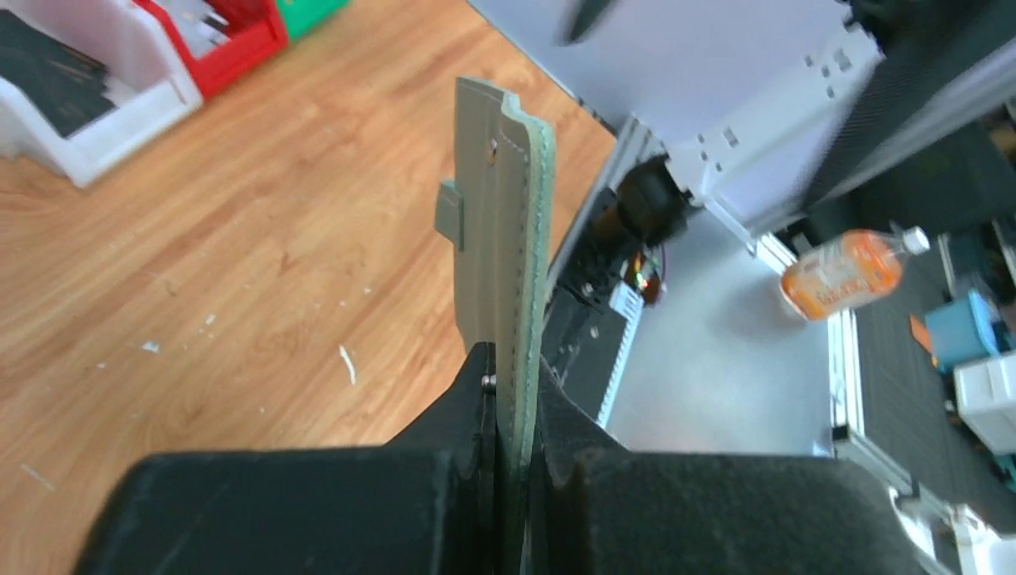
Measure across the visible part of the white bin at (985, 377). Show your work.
True size ≈ 49.8 cm
Edges: (984, 359), (984, 445)
Size in the image = 445 - 359 = 86 px
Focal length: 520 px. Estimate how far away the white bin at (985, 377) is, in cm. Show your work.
Depth = focal length · true size / size in the image = 520 · 49.8 / 86 = 301.1 cm
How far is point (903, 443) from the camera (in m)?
2.620
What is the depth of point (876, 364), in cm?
284.7
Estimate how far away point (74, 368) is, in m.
0.327
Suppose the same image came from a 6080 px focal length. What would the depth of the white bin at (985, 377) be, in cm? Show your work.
Depth = focal length · true size / size in the image = 6080 · 49.8 / 86 = 3520.7 cm
